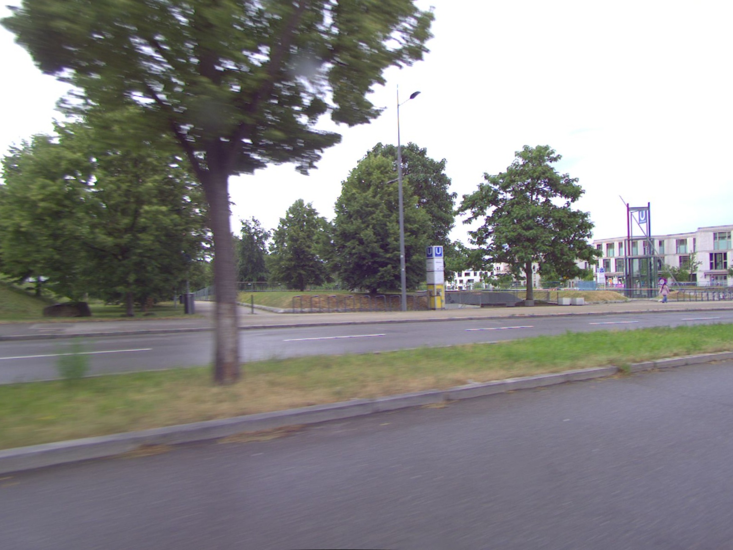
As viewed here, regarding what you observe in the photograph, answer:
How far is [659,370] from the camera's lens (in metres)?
7.60

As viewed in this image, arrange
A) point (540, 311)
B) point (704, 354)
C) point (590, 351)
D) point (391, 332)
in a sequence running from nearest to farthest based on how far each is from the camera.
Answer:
1. point (590, 351)
2. point (704, 354)
3. point (391, 332)
4. point (540, 311)

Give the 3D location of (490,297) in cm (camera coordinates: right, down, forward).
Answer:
(1069, 184, 3971)

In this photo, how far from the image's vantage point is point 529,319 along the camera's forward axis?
17.6 meters

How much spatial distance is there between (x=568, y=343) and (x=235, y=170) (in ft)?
23.0

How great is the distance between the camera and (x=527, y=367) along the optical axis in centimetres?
682

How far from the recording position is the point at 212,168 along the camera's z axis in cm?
522

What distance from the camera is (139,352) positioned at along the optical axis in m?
8.51

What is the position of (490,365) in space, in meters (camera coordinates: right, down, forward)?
(1.88, 1.32, 6.95)

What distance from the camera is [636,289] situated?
2346 inches

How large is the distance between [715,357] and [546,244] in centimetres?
2482

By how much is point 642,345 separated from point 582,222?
2533cm

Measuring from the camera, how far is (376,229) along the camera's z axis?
87.6 feet

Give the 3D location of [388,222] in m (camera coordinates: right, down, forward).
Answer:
(1.27, -2.97, 26.75)

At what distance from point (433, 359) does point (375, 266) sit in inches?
912

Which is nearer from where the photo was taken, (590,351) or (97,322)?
(590,351)

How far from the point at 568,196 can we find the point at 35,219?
102 ft

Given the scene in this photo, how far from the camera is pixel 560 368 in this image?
700cm

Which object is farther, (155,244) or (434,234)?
(434,234)

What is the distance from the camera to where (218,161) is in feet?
17.0

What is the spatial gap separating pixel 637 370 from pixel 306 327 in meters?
8.82

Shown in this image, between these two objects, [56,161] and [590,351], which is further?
[56,161]

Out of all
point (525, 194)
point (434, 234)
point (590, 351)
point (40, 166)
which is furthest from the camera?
point (434, 234)
